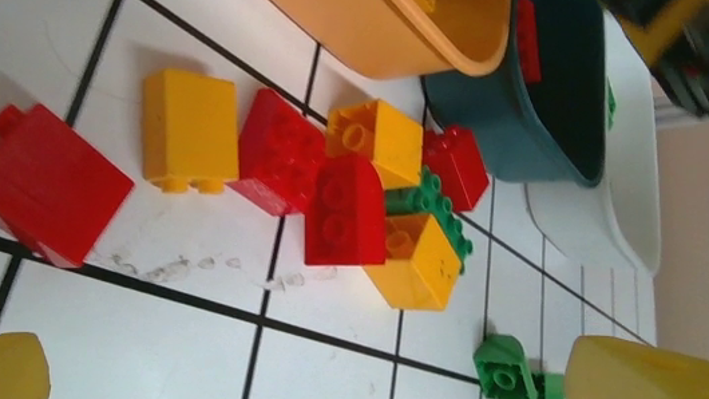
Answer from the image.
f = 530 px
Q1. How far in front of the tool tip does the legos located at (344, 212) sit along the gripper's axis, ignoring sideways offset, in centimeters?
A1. 13cm more.

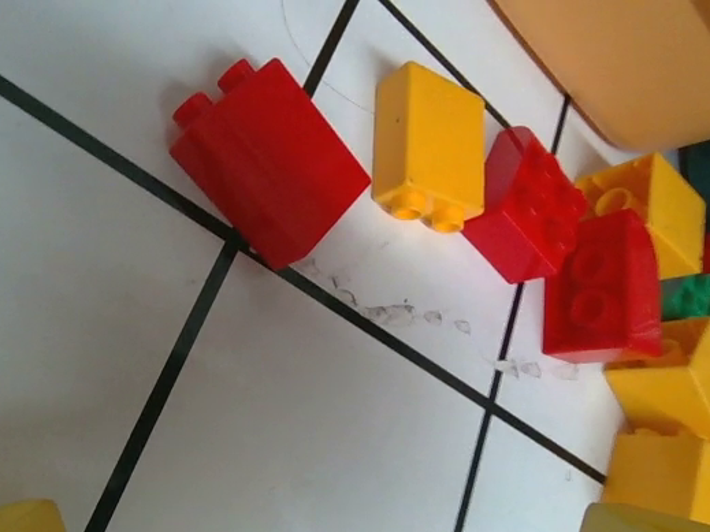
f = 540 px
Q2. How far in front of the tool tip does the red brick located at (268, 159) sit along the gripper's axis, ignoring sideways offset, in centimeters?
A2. 6cm more.

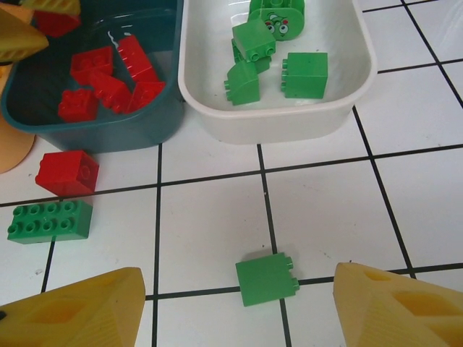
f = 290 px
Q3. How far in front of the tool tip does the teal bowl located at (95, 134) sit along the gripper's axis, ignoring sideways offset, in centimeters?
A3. 17cm more.

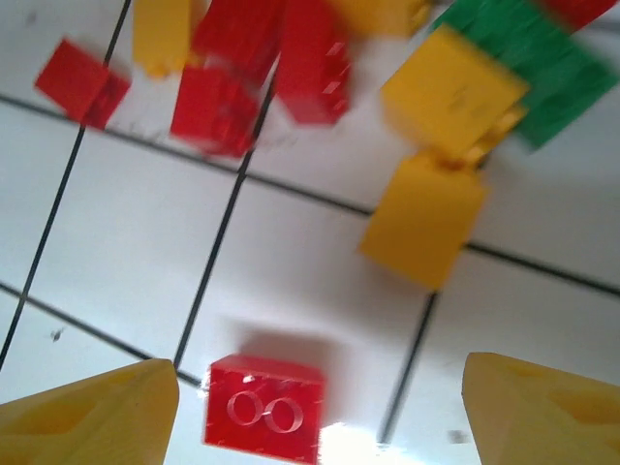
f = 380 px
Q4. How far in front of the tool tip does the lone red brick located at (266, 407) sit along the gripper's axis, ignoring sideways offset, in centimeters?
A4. 4cm more.

